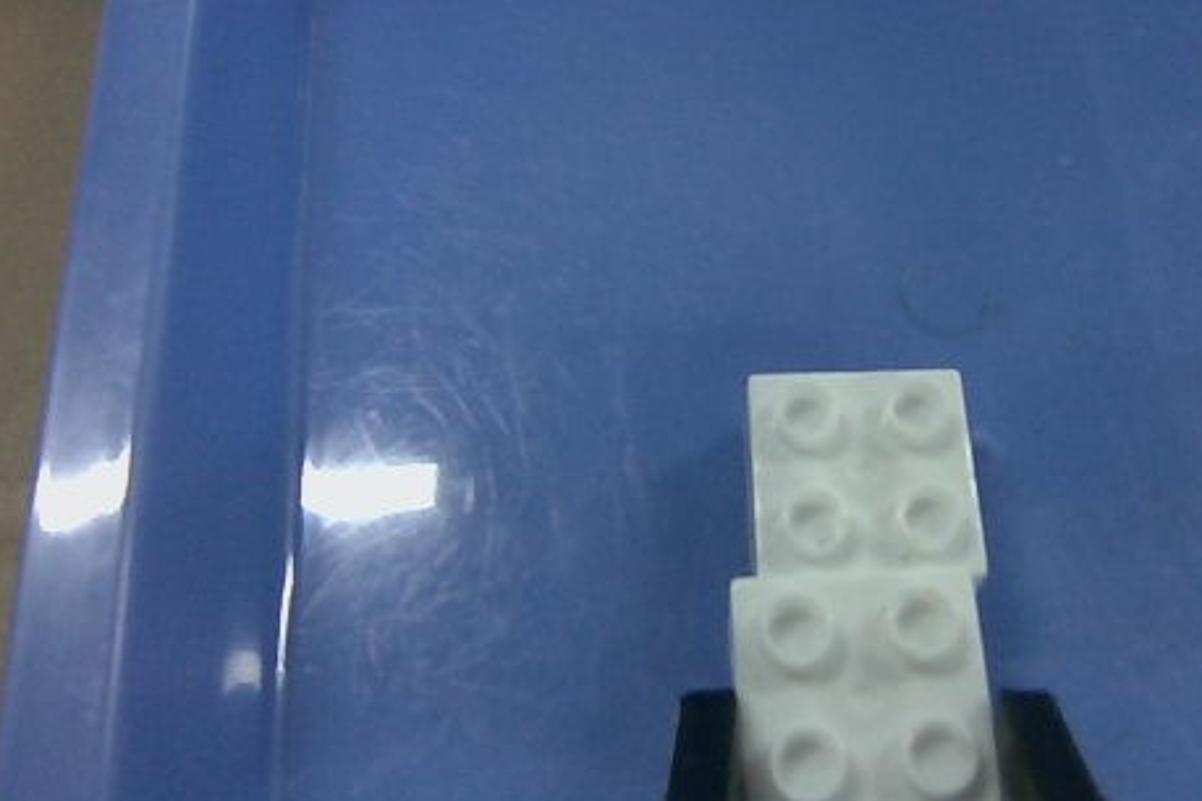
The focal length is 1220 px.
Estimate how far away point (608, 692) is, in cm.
17.8
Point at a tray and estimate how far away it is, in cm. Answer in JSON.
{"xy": [582, 66], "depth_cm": 23.3}
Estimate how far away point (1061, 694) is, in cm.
18.1
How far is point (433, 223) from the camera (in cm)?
21.5
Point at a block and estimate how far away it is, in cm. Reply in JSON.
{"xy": [857, 668], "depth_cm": 15.3}
